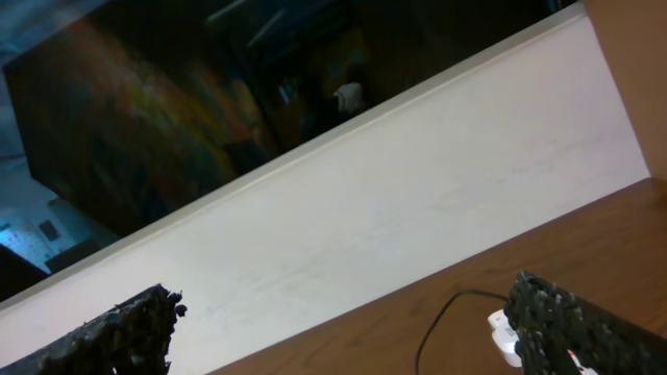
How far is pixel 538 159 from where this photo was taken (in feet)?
2.234

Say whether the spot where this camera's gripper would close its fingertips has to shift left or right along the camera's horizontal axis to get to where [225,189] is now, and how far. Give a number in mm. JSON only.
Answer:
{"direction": "left", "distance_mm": 221}

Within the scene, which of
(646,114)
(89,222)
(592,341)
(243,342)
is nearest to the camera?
(592,341)

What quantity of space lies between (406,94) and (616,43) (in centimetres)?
36.3

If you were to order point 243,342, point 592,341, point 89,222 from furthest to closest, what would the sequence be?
point 89,222 → point 243,342 → point 592,341

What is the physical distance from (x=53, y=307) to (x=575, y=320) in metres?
1.031

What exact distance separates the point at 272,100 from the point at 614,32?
2.135 ft

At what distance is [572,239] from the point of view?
2.006 feet

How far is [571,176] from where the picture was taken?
68.6cm

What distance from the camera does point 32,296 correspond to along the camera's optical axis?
78.3 cm

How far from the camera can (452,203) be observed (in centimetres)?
70.1

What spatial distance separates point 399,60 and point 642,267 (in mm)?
553

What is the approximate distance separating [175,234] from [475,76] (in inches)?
27.56

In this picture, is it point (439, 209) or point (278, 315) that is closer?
point (439, 209)

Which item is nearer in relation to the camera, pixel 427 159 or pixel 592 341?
pixel 592 341

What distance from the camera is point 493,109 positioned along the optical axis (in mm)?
664

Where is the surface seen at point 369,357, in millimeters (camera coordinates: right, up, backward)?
(69, -306, -599)

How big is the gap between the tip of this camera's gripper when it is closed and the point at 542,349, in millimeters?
54

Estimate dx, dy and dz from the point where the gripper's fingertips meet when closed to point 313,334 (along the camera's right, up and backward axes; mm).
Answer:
(-37, -291, -642)

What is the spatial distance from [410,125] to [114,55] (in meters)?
0.683

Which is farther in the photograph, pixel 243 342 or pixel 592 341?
pixel 243 342

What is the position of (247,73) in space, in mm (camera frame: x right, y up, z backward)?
(-186, 252, -757)

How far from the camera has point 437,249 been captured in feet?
2.365

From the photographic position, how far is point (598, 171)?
68.3 cm

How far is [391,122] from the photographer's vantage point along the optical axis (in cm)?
67.3

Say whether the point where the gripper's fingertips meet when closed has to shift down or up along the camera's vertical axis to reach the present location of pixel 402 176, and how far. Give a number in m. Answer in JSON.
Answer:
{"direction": "up", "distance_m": 0.054}

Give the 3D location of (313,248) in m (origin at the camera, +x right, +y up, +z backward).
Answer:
(-0.037, -0.134, -0.726)
